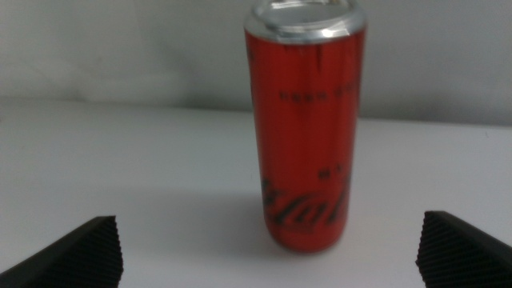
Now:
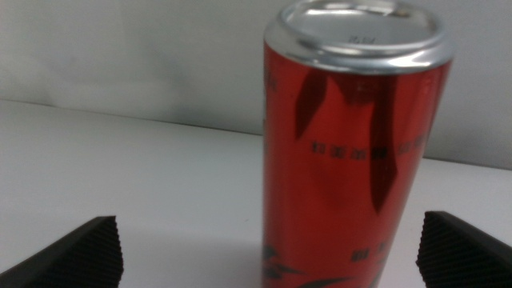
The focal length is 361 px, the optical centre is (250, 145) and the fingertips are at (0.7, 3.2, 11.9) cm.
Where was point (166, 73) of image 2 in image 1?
[177, 65]
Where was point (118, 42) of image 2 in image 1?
[136, 41]
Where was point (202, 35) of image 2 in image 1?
[204, 30]
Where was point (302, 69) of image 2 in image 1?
[269, 45]
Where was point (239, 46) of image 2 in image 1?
[234, 36]
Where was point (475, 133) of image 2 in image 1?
[440, 97]
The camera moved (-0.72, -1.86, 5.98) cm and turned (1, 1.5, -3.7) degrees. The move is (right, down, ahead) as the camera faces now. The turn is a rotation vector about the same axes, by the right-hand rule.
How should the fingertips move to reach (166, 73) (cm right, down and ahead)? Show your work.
In image 1: (177, 65)
Lens distortion: small
Without the rotation = (177, 65) rotated by (-1, -1.5, 3.7) degrees = (173, 66)
Parallax in x = 173 - 166 = 7 px, too small to triangulate
Depth by eye ≈ 31.4 cm
Right of the camera = (x - centre x) · depth / focal length = (166 - 250) · 31.4 / 361 = -7.3 cm
Down from the camera = (y - centre y) · depth / focal length = (73 - 145) · 31.4 / 361 = -6.3 cm
From the fingertips = (right, down, depth) - fingertips = (-7.3, -6.3, 31.4) - (0.7, 3.2, 11.9) = (-8.0, -9.5, 19.5) cm
Is that point where the fingertips would close? no
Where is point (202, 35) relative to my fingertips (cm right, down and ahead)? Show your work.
In image 1: (204, 30)
Lens distortion: small
Without the rotation = (204, 30) rotated by (-1, -1.5, 3.7) degrees = (202, 33)
Parallax in y = 33 - 35 = -2 px, too small to triangulate
Depth by eye ≈ 28.7 cm
Right of the camera = (x - centre x) · depth / focal length = (202 - 250) · 28.7 / 361 = -3.8 cm
Down from the camera = (y - centre y) · depth / focal length = (35 - 145) · 28.7 / 361 = -8.7 cm
From the fingertips = (right, down, depth) - fingertips = (-3.8, -8.7, 28.7) - (0.7, 3.2, 11.9) = (-4.5, -11.9, 16.8) cm
Is that point where the fingertips would close? no
